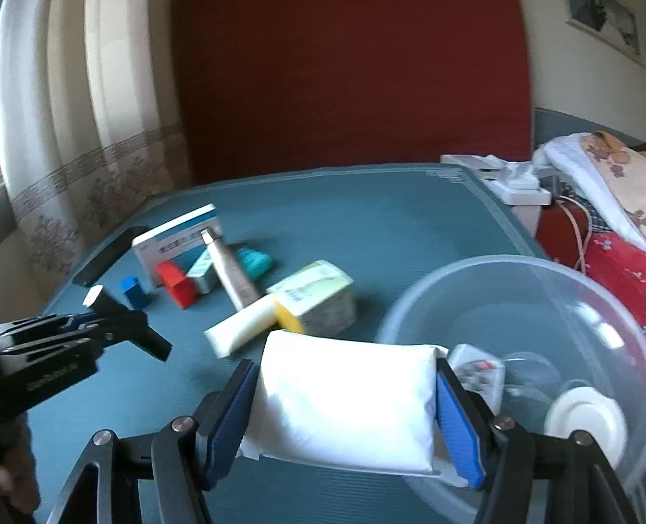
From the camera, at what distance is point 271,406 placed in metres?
0.103

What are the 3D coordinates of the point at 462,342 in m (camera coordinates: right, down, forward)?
(0.109, 0.062, 0.210)

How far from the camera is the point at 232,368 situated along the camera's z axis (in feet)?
0.743

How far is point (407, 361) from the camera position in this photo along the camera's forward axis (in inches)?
4.15

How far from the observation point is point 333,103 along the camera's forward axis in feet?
3.793

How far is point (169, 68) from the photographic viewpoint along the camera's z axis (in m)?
0.973

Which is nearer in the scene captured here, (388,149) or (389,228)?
(389,228)

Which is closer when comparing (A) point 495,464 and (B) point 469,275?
(A) point 495,464

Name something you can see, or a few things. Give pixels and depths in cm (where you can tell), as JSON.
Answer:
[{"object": "clear plastic bowl", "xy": [565, 295]}, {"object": "white tissue pack", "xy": [347, 400], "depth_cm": 9.9}, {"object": "small clear packet", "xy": [479, 372]}]

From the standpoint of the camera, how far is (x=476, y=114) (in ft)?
3.840

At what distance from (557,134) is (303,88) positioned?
146.3 centimetres

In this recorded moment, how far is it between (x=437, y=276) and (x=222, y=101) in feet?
4.173

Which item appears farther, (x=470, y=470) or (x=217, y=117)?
(x=217, y=117)

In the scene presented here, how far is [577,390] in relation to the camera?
12.5cm

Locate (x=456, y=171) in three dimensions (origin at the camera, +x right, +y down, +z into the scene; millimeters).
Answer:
(266, -189, 544)

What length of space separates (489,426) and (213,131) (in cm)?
140.2

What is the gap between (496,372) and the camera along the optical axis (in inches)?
6.26

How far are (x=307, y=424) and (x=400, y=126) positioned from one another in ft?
4.392
